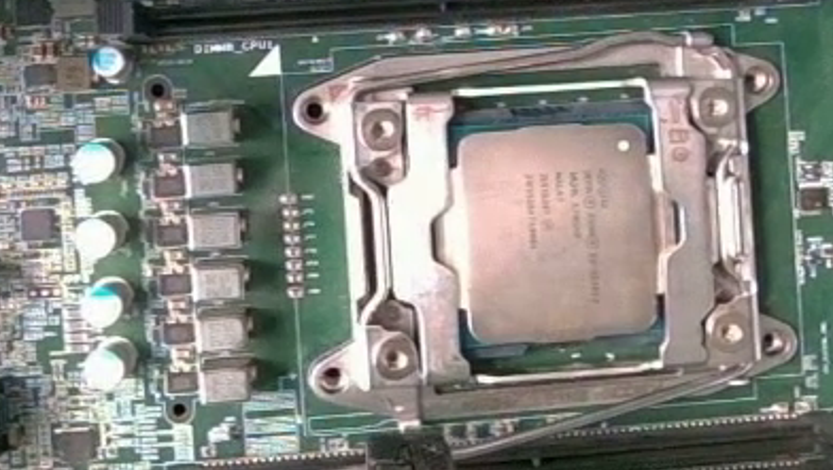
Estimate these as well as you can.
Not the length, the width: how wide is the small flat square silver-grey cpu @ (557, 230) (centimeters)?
~4.4 centimeters
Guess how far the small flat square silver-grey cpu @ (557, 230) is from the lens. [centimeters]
~16.9 centimeters
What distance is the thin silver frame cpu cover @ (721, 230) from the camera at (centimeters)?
~17.3 centimeters
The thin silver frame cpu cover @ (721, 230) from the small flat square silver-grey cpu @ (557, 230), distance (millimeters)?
~35 millimeters
